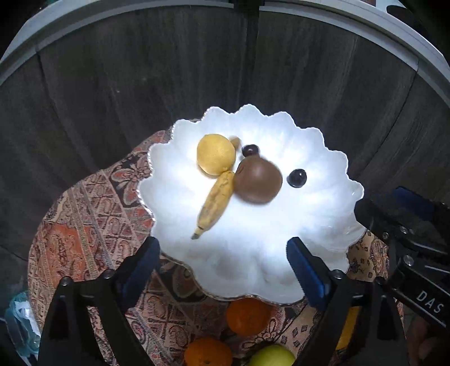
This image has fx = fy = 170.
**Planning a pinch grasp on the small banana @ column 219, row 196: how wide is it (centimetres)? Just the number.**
2.5

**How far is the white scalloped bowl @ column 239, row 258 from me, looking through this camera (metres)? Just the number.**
0.190

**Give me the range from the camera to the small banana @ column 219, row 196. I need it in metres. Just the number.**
0.204

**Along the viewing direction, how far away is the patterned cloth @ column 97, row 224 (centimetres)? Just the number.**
20.4

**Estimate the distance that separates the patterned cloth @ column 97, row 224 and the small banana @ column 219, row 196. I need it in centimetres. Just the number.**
18.7

